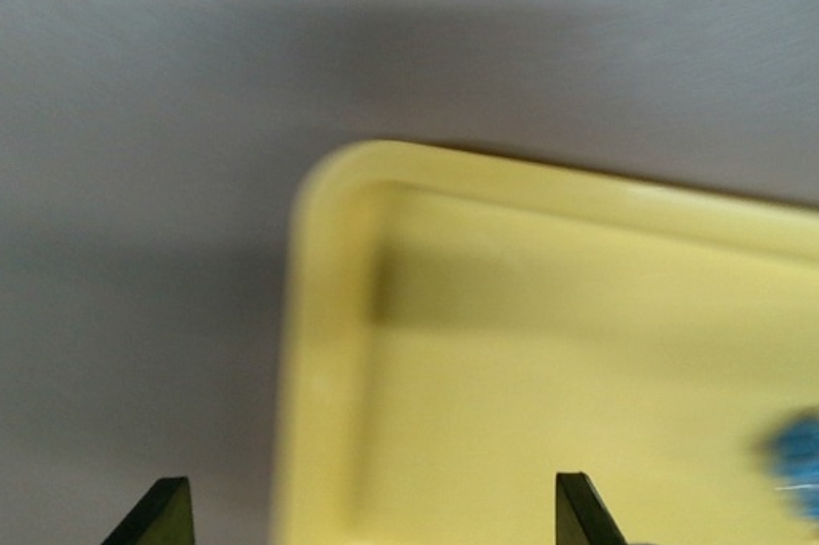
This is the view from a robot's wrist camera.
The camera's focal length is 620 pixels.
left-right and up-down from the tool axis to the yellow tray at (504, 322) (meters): right: 0.050, up: 0.022
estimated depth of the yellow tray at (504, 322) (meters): 0.263
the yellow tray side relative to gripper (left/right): right
